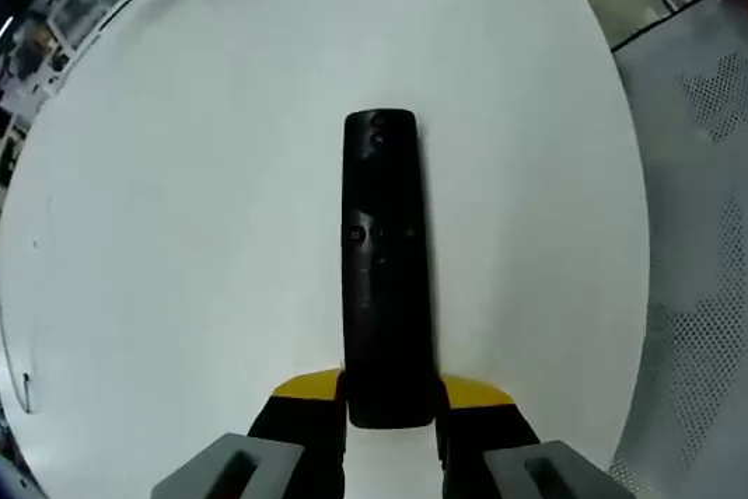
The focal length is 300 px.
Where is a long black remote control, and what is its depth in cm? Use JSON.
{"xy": [391, 383], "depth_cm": 10.1}
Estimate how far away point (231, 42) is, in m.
0.190
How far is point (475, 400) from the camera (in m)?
0.082
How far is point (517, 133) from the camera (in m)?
0.154
